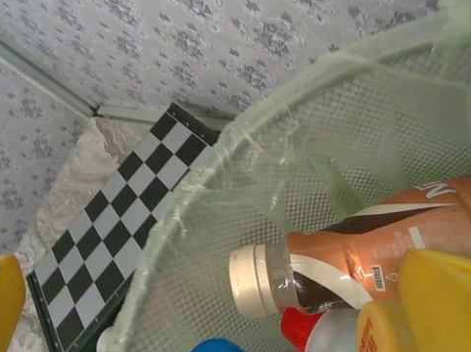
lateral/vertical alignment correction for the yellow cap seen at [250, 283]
0.018m to the right, then 0.063m down.
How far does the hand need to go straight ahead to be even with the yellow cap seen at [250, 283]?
0.053m.
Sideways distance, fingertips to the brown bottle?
0.057m to the right.
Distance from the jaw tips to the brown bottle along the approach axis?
0.050m.
